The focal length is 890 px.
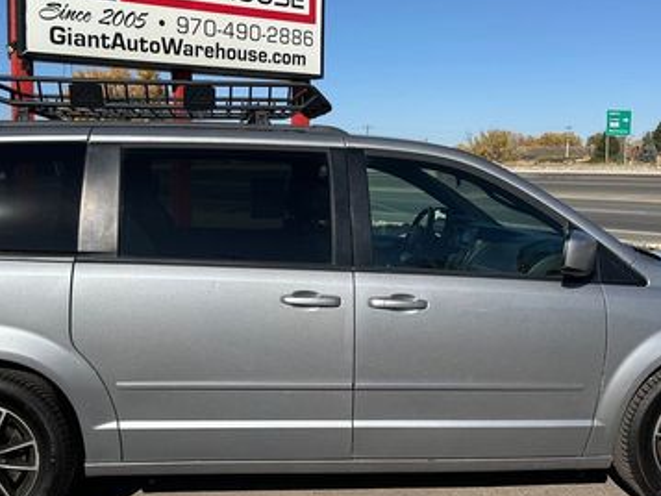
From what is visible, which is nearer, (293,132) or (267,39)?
(293,132)

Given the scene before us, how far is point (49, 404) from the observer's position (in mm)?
3697

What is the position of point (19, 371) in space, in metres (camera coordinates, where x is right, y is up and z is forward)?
(-1.31, -0.52, 3.69)

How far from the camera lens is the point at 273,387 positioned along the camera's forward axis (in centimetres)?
380

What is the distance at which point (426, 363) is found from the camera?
3890 mm

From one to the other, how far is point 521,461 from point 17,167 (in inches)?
102

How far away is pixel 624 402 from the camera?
4087mm

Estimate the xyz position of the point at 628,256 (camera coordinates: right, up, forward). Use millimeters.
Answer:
(1362, -35, 4163)

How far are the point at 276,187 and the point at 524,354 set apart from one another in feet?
4.30

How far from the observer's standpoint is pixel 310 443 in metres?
3.88

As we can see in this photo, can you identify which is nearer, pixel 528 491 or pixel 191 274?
pixel 191 274

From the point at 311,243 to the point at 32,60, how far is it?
5.29m

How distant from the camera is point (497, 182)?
4.16 metres

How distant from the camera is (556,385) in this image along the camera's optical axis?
400 centimetres

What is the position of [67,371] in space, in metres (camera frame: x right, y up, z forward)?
(-1.10, -0.51, 3.67)

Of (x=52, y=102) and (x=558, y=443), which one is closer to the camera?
(x=558, y=443)

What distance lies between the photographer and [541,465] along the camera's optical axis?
409cm

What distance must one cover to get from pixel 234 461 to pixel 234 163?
1308 mm

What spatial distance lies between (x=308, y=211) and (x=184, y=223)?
21.7 inches

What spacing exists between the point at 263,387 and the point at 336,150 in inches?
43.4

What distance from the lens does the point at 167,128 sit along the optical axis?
397 centimetres

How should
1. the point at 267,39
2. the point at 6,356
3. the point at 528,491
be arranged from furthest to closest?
the point at 267,39, the point at 528,491, the point at 6,356

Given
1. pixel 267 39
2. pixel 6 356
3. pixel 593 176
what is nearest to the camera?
pixel 6 356
